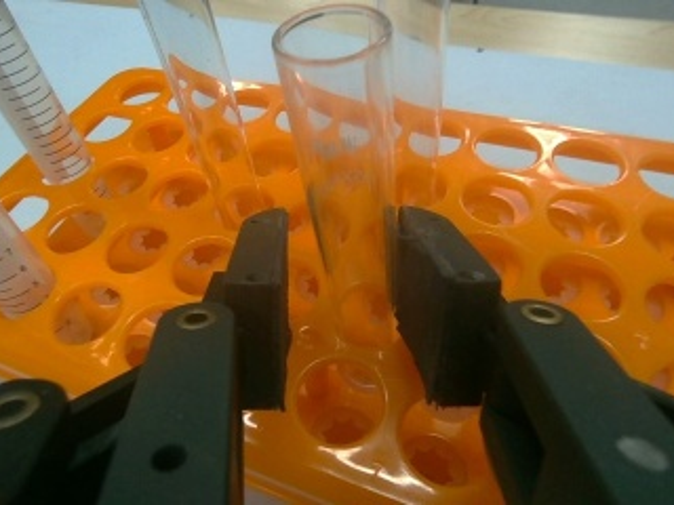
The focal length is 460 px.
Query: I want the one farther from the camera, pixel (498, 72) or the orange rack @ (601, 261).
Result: pixel (498, 72)
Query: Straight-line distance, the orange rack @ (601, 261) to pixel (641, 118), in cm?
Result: about 14.8 centimeters
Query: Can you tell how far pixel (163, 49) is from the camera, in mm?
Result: about 98 millimeters
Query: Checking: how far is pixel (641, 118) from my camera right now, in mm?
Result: about 222 millimeters
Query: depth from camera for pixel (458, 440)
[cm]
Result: about 8.8 centimeters
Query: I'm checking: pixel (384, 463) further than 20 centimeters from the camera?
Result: no
